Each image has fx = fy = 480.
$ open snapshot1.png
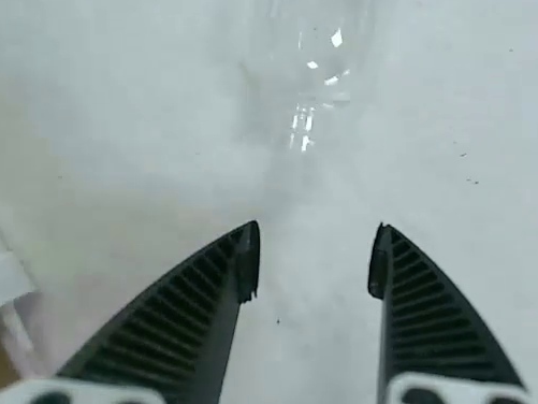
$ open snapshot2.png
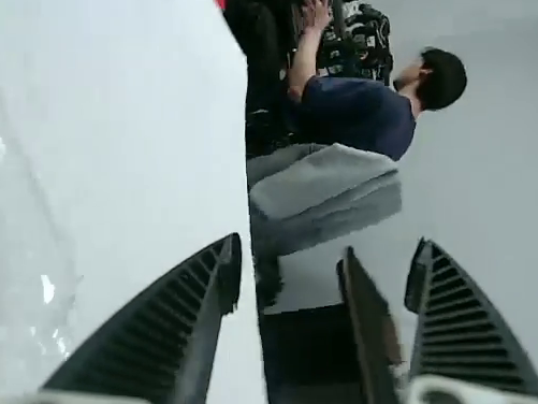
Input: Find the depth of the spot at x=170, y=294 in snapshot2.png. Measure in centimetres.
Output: 10.7 centimetres.
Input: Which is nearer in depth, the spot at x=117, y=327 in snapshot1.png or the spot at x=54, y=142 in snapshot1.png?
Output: The spot at x=117, y=327 in snapshot1.png.
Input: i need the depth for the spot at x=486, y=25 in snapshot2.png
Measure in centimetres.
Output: 221.2 centimetres.
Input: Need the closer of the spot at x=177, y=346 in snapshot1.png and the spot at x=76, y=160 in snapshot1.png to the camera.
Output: The spot at x=177, y=346 in snapshot1.png.
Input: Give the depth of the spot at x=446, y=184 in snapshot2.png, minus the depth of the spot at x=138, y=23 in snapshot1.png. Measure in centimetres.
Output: 182.1 centimetres.
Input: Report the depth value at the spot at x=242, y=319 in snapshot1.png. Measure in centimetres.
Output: 17.7 centimetres.
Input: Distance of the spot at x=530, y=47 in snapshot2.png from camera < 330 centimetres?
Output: Yes.
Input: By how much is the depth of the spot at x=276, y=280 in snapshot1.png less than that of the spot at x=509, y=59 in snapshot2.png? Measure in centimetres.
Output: 198.1 centimetres.
